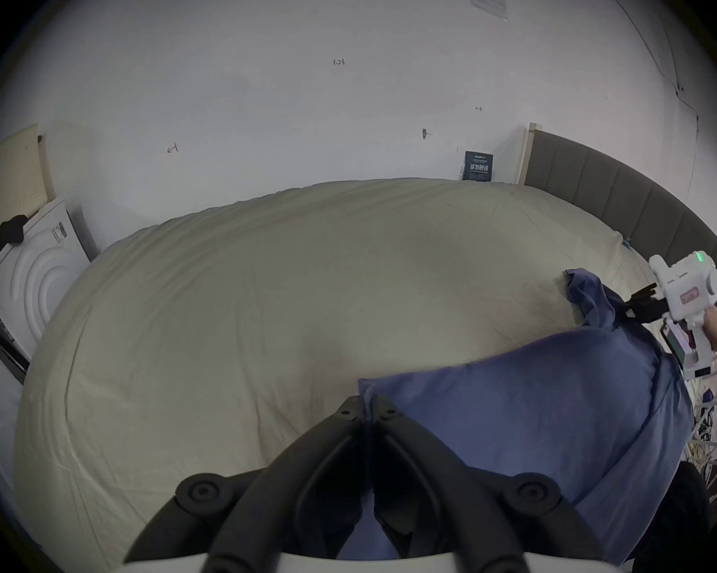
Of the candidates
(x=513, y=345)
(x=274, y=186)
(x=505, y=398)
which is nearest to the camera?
(x=505, y=398)

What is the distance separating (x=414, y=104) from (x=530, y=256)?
0.733m

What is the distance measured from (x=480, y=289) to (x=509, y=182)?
1088 millimetres

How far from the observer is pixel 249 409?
19.3 cm

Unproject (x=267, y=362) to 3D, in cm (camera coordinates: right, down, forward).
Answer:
(-10.2, 8.4, 23.5)

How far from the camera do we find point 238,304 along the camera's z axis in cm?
30.6

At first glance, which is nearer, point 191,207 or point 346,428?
point 346,428

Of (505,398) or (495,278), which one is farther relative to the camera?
(495,278)

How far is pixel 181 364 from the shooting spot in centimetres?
22.7

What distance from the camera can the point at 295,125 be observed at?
677 mm

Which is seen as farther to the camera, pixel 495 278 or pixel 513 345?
pixel 495 278

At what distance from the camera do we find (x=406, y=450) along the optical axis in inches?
2.44

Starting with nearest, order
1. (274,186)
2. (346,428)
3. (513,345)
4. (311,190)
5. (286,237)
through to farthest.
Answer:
(346,428), (513,345), (286,237), (311,190), (274,186)

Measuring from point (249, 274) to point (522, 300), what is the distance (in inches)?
17.28

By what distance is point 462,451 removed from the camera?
0.140m

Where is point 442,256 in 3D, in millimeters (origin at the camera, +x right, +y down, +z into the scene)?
(144, -52, 382)

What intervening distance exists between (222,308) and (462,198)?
68.0 cm

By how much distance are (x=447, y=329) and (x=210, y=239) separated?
537mm

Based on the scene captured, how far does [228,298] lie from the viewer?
1.036 ft

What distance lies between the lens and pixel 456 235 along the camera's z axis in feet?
1.455

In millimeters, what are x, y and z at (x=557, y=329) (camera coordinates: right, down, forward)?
(287, 59, 248)

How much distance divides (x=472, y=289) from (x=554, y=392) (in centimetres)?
19.0

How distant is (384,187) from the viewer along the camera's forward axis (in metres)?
0.695
